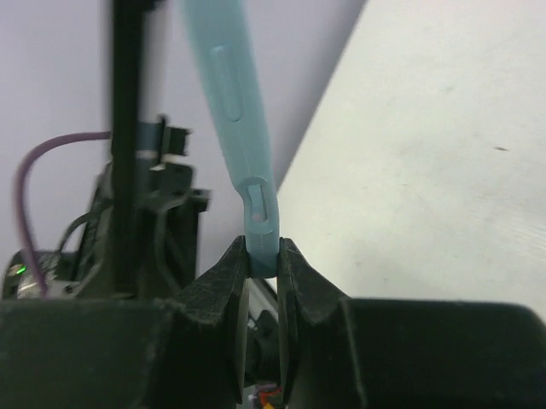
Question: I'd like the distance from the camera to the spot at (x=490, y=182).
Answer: 37.5 cm.

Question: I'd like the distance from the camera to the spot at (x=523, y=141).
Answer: 36.0 cm.

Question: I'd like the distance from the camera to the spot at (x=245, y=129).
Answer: 9.6 cm.

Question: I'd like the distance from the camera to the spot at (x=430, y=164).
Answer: 44.6 cm.

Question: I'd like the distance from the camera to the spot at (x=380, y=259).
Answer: 46.5 cm.

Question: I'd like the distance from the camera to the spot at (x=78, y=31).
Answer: 52.7 cm.

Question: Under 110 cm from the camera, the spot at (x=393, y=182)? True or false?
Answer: True.

